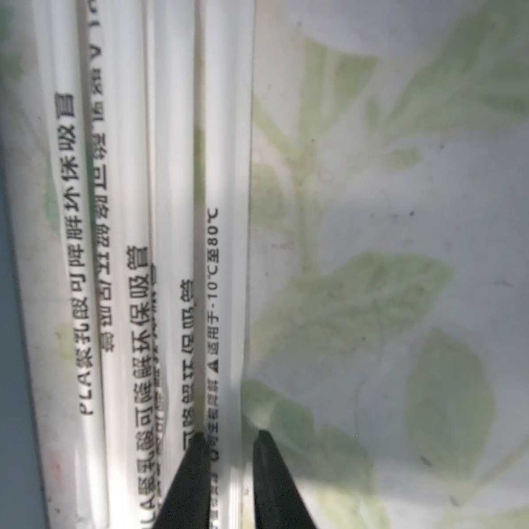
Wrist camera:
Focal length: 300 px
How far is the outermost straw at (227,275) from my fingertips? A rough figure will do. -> 5 centimeters in a straight line.
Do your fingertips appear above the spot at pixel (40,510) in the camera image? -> Yes.
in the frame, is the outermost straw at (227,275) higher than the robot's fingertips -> Yes.
